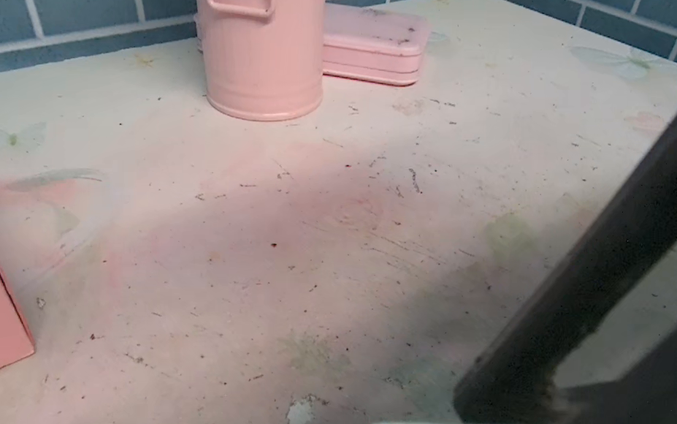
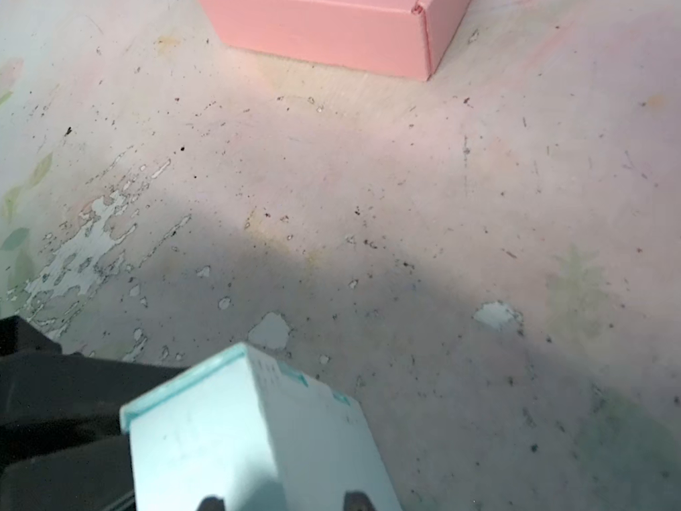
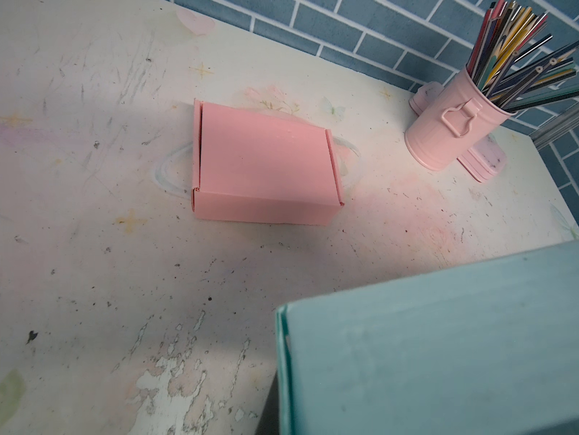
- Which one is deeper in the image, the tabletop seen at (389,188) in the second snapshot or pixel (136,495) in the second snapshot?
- the tabletop seen at (389,188) in the second snapshot
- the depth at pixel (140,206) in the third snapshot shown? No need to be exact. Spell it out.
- twenty-four centimetres
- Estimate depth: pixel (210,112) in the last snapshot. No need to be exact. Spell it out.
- twenty-six centimetres
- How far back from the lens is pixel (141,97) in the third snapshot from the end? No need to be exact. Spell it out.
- forty-one centimetres
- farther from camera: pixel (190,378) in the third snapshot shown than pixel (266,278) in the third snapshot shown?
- no
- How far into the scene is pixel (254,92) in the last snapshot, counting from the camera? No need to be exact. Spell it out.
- thirty-six centimetres
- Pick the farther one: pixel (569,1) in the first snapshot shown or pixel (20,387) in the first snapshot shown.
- pixel (569,1) in the first snapshot shown
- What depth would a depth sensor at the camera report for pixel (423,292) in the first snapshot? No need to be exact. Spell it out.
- twenty-five centimetres
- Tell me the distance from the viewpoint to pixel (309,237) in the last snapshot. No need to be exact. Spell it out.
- twenty-eight centimetres
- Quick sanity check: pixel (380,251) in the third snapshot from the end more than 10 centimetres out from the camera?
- yes
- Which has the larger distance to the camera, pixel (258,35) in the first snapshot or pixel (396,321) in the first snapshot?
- pixel (258,35) in the first snapshot
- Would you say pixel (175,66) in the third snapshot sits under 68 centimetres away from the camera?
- yes
